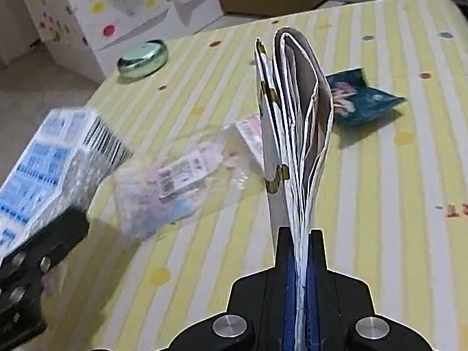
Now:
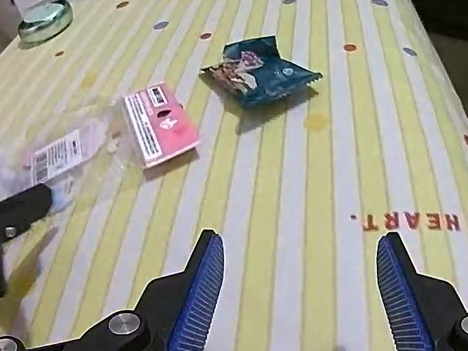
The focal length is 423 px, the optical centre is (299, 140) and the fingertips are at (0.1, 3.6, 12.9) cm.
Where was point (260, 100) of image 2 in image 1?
[357, 121]
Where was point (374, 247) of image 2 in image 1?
[456, 230]
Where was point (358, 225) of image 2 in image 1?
[443, 214]
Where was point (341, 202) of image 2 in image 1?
[429, 199]
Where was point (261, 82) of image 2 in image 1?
[357, 107]
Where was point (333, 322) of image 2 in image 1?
[428, 292]
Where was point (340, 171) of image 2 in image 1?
[427, 176]
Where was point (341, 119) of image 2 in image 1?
[423, 135]
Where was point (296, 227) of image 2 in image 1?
[395, 220]
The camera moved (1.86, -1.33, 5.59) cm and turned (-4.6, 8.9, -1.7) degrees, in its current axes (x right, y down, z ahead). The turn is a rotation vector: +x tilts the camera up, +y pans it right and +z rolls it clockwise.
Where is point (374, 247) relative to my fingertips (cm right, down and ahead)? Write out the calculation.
Match in image 1: (456, 230)
Lens distortion: too large to triangulate
Depth by eye ≈ 18.5 cm
Right of the camera ≈ 3.4 cm
Down from the camera ≈ 4.9 cm
Offset = (right, down, depth) - fingertips = (3.4, 4.9, 18.5) - (0.1, 3.6, 12.9) = (3.3, 1.3, 5.6) cm
Between the fingers? no
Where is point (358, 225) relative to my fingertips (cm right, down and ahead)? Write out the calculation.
Match in image 1: (443, 214)
Lens distortion: too large to triangulate
Depth by eye ≈ 19.4 cm
Right of the camera = (x - centre x) * depth / focal length = (358 - 299) * 19.4 / 423 = 2.7 cm
Down from the camera = (y - centre y) * depth / focal length = (225 - 140) * 19.4 / 423 = 3.9 cm
Offset = (right, down, depth) - fingertips = (2.7, 3.9, 19.4) - (0.1, 3.6, 12.9) = (2.6, 0.3, 6.5) cm
Between the fingers? no
